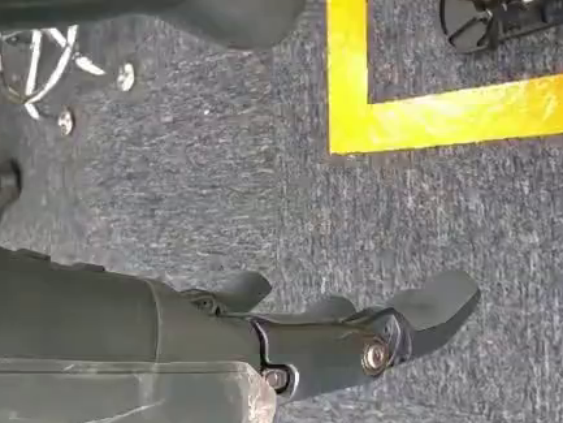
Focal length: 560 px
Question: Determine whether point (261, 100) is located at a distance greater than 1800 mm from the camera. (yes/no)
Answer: No.

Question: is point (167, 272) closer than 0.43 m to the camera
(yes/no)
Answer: No.

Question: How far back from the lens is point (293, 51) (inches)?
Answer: 30.1 in.

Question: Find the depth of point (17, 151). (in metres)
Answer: 1.256 m.

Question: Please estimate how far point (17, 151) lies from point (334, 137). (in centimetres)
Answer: 83.3 cm.

